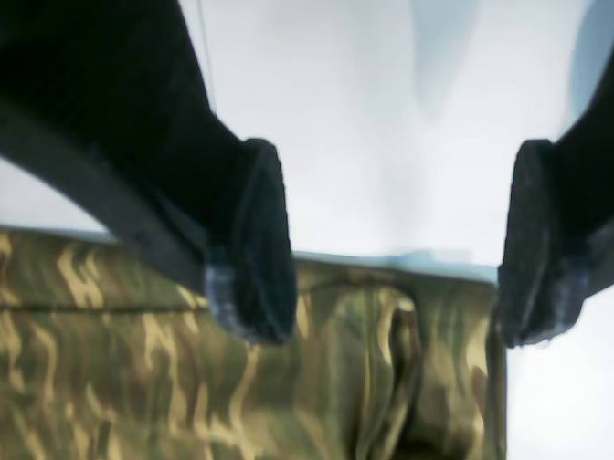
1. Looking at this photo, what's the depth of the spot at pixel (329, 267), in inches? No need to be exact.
9 inches or so.
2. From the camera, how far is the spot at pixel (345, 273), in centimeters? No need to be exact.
22 centimeters.
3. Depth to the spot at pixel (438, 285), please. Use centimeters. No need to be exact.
I'd estimate 19 centimeters.
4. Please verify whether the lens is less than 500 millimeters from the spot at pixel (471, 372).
yes
